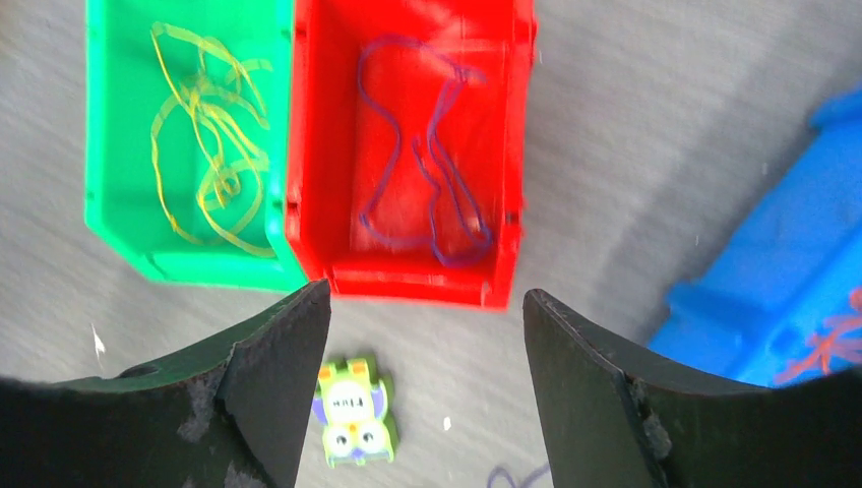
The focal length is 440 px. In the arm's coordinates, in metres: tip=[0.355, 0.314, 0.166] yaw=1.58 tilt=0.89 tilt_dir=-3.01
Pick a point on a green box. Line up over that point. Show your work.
Green box: pixel (249, 24)
Where the gripper would land: (453, 276)
Error right in the picture ~ -0.142 m
Error up in the picture ~ 0.165 m
Picture right, in the arm's axes = (cos(yaw), sin(yaw)) = (cos(1.58), sin(1.58)) = (-0.009, 1.000)
Picture up, in the arm's axes = (-sin(yaw), cos(yaw)) = (-1.000, -0.009)
Move = error right * picture right + error up * picture up = -0.142 * (-0.009, 1.000) + 0.165 * (-1.000, -0.009) = (-0.164, -0.143) m
Target = tip + move = (0.355, 0.314) + (-0.164, -0.143) = (0.191, 0.171) m
Distance to move = sqrt((-0.164)**2 + (-0.143)**2) = 0.218 m
Lined up to begin with (within 0.02 m)? 0.218 >= 0.02, so no
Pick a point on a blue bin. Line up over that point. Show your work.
Blue bin: pixel (761, 327)
Where the gripper would land: (453, 276)
Error right in the picture ~ 0.131 m
Error up in the picture ~ -0.016 m
Picture right, in the arm's axes = (cos(yaw), sin(yaw)) = (cos(1.58), sin(1.58)) = (-0.009, 1.000)
Picture up, in the arm's axes = (-sin(yaw), cos(yaw)) = (-1.000, -0.009)
Move = error right * picture right + error up * picture up = 0.131 * (-0.009, 1.000) + (-0.016) * (-1.000, -0.009) = (0.015, 0.131) m
Target = tip + move = (0.355, 0.314) + (0.015, 0.131) = (0.370, 0.445) m
Distance to move = sqrt(0.015**2 + 0.131**2) = 0.132 m
Lined up to begin with (within 0.02 m)? 0.132 >= 0.02, so no
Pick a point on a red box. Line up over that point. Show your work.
Red box: pixel (480, 33)
Where the gripper would land: (453, 276)
Error right in the picture ~ 0.012 m
Error up in the picture ~ 0.152 m
Picture right, in the arm's axes = (cos(yaw), sin(yaw)) = (cos(1.58), sin(1.58)) = (-0.009, 1.000)
Picture up, in the arm's axes = (-sin(yaw), cos(yaw)) = (-1.000, -0.009)
Move = error right * picture right + error up * picture up = 0.012 * (-0.009, 1.000) + 0.152 * (-1.000, -0.009) = (-0.152, 0.011) m
Target = tip + move = (0.355, 0.314) + (-0.152, 0.011) = (0.203, 0.325) m
Distance to move = sqrt((-0.152)**2 + 0.011**2) = 0.152 m
Lined up to begin with (within 0.02 m)? 0.152 >= 0.02, so no
